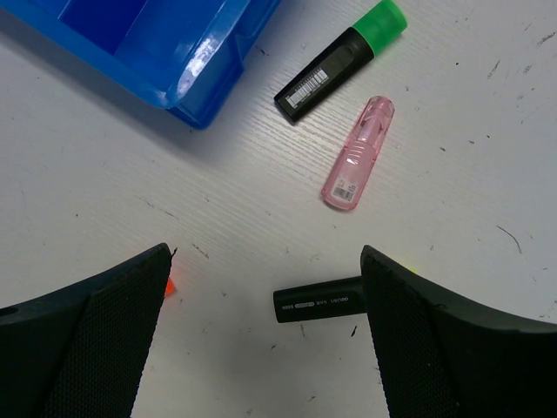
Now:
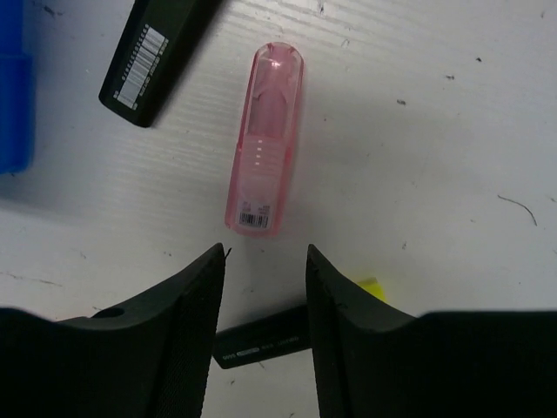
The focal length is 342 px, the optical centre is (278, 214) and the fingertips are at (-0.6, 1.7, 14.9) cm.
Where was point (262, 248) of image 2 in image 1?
[335, 225]
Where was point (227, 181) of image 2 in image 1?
[328, 170]
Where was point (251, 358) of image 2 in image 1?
[305, 312]
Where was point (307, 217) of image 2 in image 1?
[372, 208]
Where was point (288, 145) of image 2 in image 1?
[375, 154]
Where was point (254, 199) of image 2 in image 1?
[347, 179]
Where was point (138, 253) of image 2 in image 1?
[247, 207]
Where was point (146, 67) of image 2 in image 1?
[311, 88]
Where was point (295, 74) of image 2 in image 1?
[388, 116]
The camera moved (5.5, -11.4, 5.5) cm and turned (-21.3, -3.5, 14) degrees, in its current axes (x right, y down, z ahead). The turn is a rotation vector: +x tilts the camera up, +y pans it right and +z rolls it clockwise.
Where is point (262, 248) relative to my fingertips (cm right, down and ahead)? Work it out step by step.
Match in image 1: (335, 225)
Lens distortion: small
With the camera's turn undone = (335, 225) rotated by (21.3, 3.5, -14) degrees = (346, 75)
Parallax in y = 75 - 248 = -173 px
Pixels from centre = 75 - 214 = -139 px
Depth = (focal length × move down - pixels from centre × move ahead) / parallax = (342 × (-11.4) - (-139) × 5.5) / (-173) = (-3898.8 - (-764.5)) / (-173) = -3134.3 / (-173) = 18.1 cm
Right of the camera = (x - centre x) × depth / focal length = (262 - 278) × 18.1 / 342 = -0.8 cm
Down from the camera = (y - centre y) × depth / focal length = (248 - 214) × 18.1 / 342 = 1.8 cm
Offset = (right, down, depth) - fingertips = (-0.8, 1.8, 18.1) - (-0.6, 1.7, 14.9) = (-0.2, 0.1, 3.2) cm
Would closing now pinch that exact spot? no
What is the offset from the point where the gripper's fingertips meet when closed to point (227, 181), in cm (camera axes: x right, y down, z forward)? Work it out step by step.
Match in image 1: (328, 170)
Lens distortion: small
With the camera's turn undone = (328, 170) rotated by (21.3, 3.5, -14) degrees = (327, 11)
Parallax in y = 11 - 181 = -170 px
Pixels from centre = 11 - 214 = -203 px
Depth = (focal length × move down - pixels from centre × move ahead) / parallax = (342 × (-11.4) - (-203) × 5.5) / (-170) = (-3898.8 - (-1116.5)) / (-170) = -2782.3 / (-170) = 16.4 cm
Right of the camera = (x - centre x) × depth / focal length = (227 - 278) × 16.4 / 342 = -2.4 cm
Down from the camera = (y - centre y) × depth / focal length = (181 - 214) × 16.4 / 342 = -1.6 cm
Offset = (right, down, depth) - fingertips = (-2.4, -1.6, 16.4) - (-0.6, 1.7, 14.9) = (-1.8, -3.3, 1.5) cm
Would closing now pinch that exact spot? no
